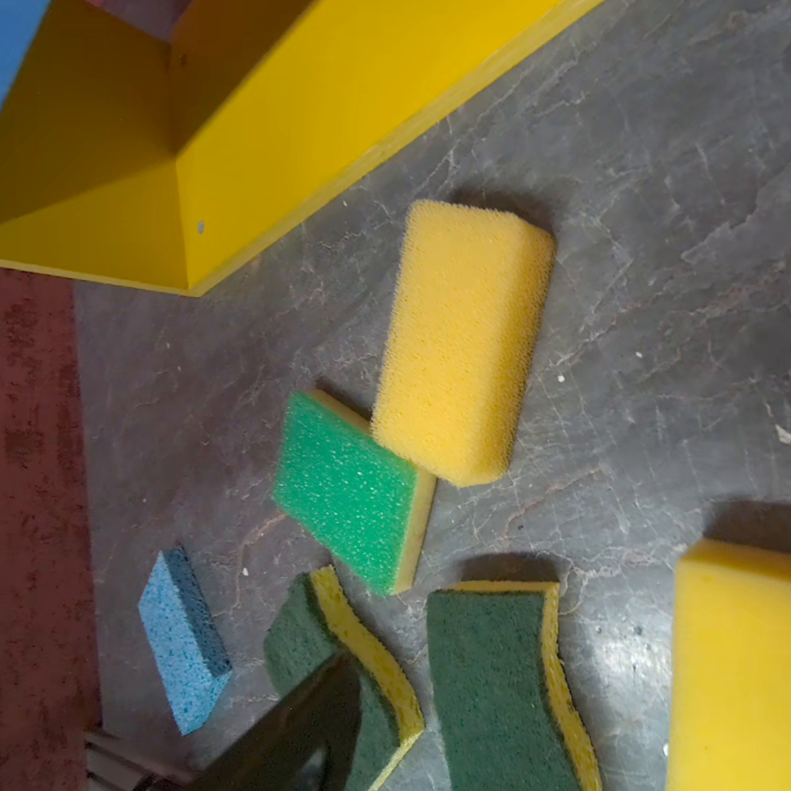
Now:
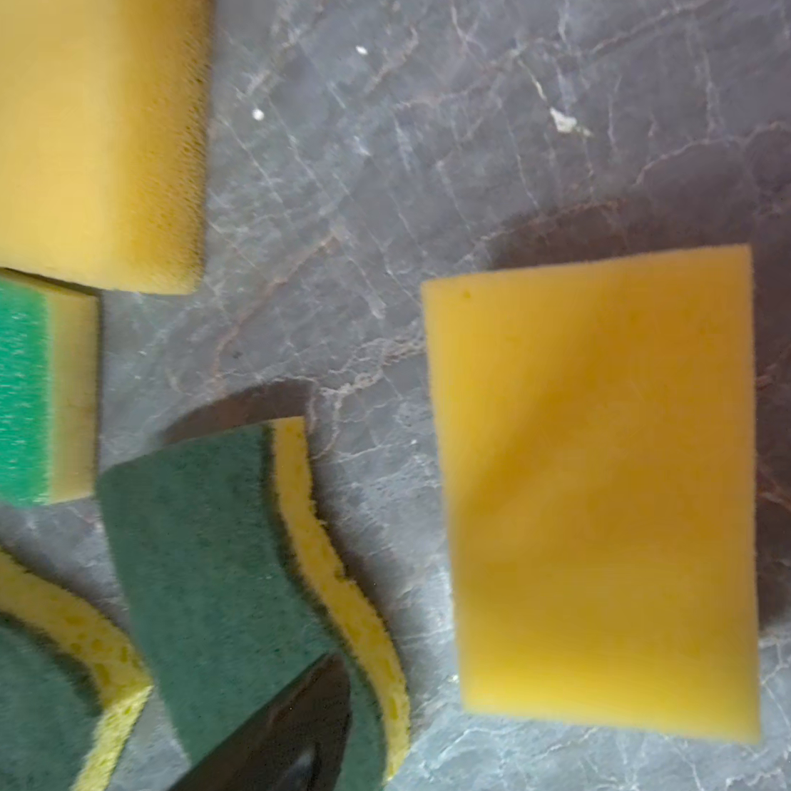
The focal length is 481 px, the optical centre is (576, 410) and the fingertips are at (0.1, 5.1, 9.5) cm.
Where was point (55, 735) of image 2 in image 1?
[370, 749]
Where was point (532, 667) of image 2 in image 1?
out of view
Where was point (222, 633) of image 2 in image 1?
[496, 732]
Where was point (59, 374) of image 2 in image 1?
[413, 516]
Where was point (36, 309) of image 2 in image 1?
[412, 479]
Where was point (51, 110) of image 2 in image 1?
[452, 381]
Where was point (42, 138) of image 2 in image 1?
[444, 394]
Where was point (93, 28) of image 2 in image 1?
[486, 343]
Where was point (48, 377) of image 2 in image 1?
[408, 518]
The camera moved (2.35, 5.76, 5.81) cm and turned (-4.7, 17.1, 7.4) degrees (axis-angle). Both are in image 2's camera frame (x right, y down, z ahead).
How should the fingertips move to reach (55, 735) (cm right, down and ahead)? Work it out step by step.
Same point in image 1: (370, 749)
Lens distortion: small
With the camera's turn undone = (370, 749) rotated by (4.7, -17.1, -7.4) degrees = (243, 781)
Shift in x = 243 - 55 = 188 px
Pixels from centre = 243 - 576 = -333 px
Depth = (focal length × move right - pixels from centre × move ahead) / shift = (481 × 2.35 - (-333) × 5.81) / 188 = (1130.35 - (-1934.73)) / 188 = 3065.08 / 188 = 16.3 cm
Right of the camera ≈ -17.7 cm
Down from the camera ≈ 10.3 cm
Offset = (right, down, depth) - fingertips = (-17.7, 10.3, 16.3) - (0.1, 5.1, 9.5) = (-17.8, 5.2, 6.8) cm
If I closed now, would that point be between the fingertips? no
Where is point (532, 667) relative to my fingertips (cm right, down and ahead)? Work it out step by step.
Same point in image 1: out of view, so can't triangulate
Depth ≈ 11.1 cm
Right of the camera ≈ -1.0 cm
Down from the camera ≈ 5.5 cm
Offset = (right, down, depth) - fingertips = (-1.0, 5.5, 11.1) - (0.1, 5.1, 9.5) = (-1.1, 0.4, 1.6) cm
If I closed now, would that point be between the fingertips? maybe
